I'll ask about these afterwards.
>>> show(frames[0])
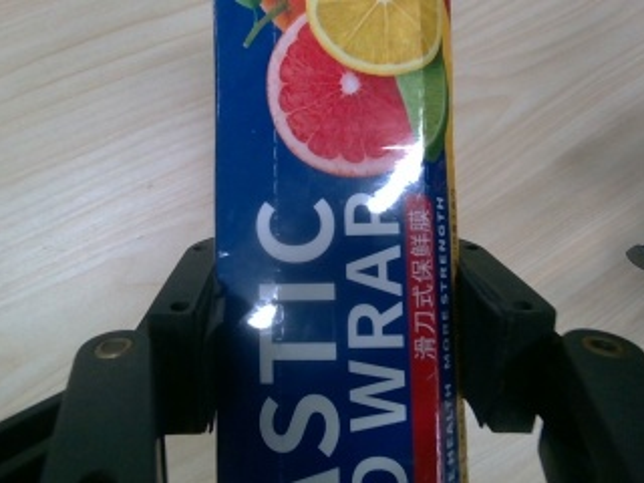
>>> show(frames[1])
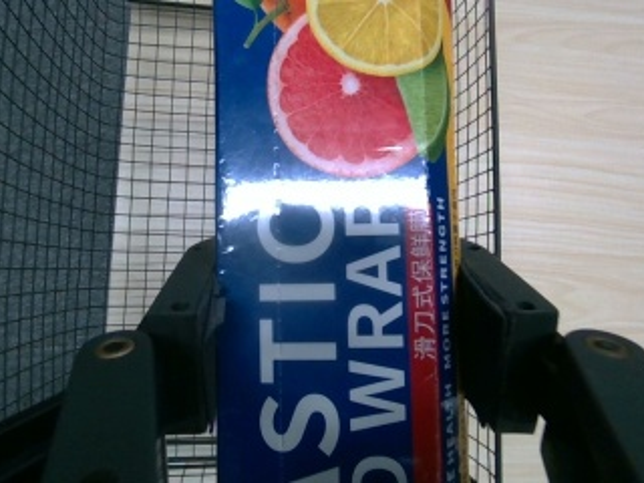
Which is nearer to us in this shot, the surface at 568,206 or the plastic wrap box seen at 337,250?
plastic wrap box seen at 337,250
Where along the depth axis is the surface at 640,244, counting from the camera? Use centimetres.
42.2
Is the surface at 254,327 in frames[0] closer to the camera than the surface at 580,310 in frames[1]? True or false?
True
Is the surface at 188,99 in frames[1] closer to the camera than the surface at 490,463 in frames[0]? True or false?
False
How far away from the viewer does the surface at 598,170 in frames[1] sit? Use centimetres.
41.8
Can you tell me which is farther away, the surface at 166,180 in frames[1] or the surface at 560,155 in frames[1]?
surface at 560,155 in frames[1]
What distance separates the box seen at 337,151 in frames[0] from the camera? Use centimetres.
7.3
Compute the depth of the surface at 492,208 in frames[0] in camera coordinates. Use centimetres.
28.1
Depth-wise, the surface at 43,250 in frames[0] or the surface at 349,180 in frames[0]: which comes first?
surface at 349,180 in frames[0]
